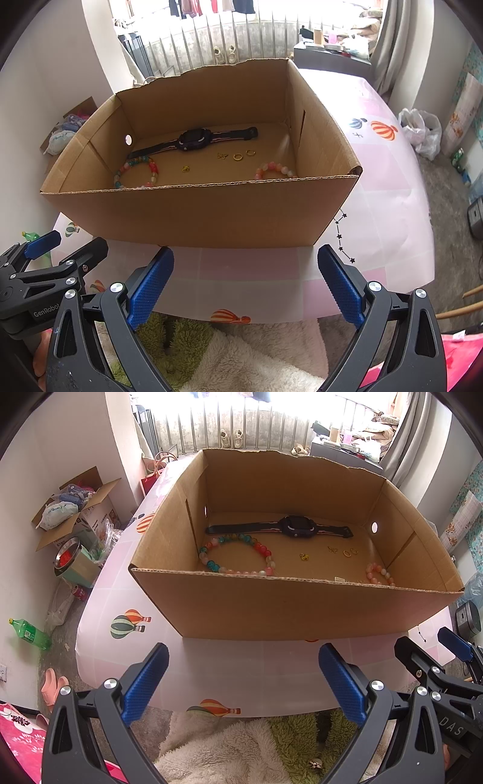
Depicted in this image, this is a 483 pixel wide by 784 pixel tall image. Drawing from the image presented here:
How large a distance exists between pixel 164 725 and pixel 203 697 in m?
0.052

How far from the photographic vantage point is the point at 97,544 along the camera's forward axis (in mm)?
699

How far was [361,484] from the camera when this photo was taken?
0.208 meters

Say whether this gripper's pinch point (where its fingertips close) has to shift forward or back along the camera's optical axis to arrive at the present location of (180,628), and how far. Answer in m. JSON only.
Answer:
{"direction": "forward", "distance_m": 0.025}

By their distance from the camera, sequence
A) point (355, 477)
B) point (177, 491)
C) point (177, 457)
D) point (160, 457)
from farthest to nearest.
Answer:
point (177, 457) > point (160, 457) > point (355, 477) > point (177, 491)

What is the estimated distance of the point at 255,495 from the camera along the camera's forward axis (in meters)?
0.248

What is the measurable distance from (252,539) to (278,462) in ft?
0.382

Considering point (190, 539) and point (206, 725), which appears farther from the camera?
point (190, 539)

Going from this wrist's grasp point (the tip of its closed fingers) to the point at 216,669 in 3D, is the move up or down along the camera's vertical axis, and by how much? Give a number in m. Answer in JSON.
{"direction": "down", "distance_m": 0.036}

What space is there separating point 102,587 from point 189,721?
0.213 metres

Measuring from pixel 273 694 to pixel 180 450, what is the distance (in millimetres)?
2370

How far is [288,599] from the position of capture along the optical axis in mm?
98

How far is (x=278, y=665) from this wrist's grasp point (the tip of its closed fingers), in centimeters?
5.9

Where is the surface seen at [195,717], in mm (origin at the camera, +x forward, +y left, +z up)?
(141, 43, -113)

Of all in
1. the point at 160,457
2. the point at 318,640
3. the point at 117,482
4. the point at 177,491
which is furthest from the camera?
the point at 160,457

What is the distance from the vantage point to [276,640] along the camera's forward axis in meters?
0.174

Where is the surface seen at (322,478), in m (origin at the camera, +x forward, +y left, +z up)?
(0.212, -0.118, 0.170)

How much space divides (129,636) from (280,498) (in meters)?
0.276

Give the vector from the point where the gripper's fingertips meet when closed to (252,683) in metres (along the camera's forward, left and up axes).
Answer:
(0.027, -0.010, -0.046)

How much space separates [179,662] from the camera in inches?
6.58

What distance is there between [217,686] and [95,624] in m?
0.177

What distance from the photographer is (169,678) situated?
159mm

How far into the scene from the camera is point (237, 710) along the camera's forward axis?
0.145m

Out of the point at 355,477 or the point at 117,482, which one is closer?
the point at 355,477

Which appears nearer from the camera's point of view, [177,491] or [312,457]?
[177,491]

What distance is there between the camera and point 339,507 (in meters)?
0.251

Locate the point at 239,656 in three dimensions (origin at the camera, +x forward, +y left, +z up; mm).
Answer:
(170, 3, -58)
